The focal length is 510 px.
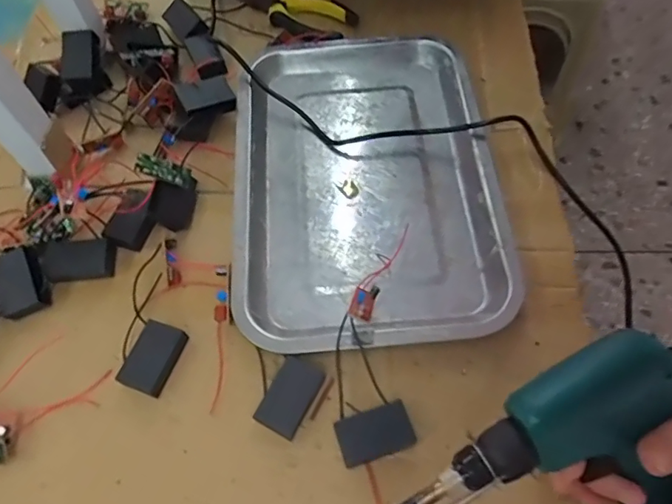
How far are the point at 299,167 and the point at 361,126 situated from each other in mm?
70

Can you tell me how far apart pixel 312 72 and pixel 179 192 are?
0.19 meters

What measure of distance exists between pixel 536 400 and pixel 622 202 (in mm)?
1347

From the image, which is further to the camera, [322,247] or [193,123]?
[193,123]

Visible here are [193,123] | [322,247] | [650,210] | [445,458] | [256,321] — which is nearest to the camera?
[445,458]

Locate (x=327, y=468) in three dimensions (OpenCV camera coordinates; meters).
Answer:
(-0.005, 0.141, 0.331)

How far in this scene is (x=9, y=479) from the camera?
13.15 inches

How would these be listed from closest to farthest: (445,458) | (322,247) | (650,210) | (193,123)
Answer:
(445,458) < (322,247) < (193,123) < (650,210)

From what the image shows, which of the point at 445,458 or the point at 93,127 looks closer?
the point at 445,458

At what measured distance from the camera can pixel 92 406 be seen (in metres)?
0.36

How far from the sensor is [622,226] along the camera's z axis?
1351 millimetres

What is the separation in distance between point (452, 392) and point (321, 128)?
0.26 metres

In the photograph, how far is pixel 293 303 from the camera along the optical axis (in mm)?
386

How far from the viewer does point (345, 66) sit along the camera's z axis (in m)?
0.50

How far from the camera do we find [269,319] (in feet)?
1.23

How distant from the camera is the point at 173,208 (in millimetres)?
414

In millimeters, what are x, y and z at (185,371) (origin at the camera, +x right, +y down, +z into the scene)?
(-109, 86, 369)

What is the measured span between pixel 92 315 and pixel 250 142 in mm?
191

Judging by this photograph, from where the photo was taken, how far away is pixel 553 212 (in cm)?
42.2

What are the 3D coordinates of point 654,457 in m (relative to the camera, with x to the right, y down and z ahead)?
(0.156, 0.101, 0.250)

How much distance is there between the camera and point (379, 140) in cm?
44.9

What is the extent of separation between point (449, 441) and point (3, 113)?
1.286 feet
